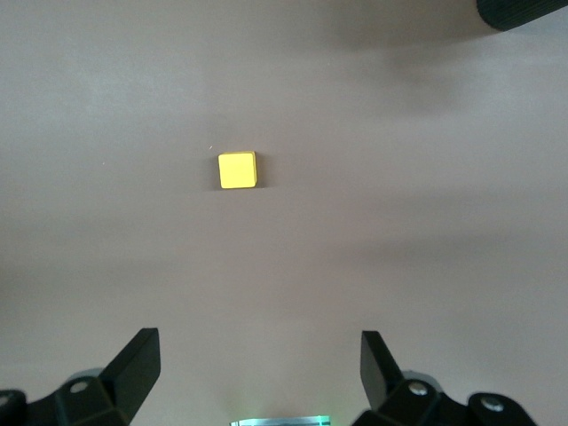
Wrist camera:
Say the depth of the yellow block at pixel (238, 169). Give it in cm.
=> approximately 49.9 cm
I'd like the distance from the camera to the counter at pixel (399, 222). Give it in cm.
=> approximately 57.3 cm
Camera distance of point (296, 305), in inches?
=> approximately 23.9 in
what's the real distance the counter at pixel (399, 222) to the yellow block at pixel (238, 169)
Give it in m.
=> approximately 0.281 m
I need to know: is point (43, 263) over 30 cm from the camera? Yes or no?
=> yes
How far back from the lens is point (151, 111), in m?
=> approximately 0.525 m
